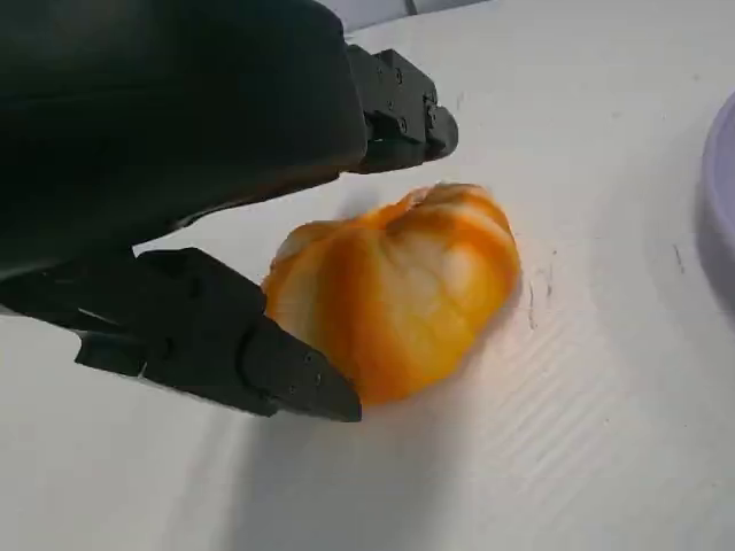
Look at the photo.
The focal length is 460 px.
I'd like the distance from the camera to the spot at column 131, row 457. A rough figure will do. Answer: 199mm
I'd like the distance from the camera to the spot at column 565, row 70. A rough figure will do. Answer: 266mm
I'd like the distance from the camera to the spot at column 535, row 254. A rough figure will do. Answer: 188mm
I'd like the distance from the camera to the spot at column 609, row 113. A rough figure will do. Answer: 229mm
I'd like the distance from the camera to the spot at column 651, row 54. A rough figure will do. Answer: 246mm
